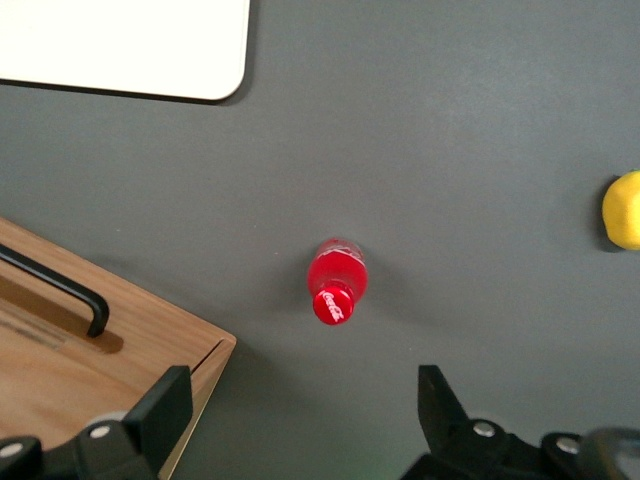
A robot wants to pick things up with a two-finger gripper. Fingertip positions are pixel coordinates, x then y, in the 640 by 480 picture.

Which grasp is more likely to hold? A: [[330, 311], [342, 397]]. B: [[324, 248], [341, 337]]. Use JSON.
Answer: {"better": "B", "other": "finger_hits_object"}

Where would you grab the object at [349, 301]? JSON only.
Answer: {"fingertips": [[303, 261], [373, 315]]}

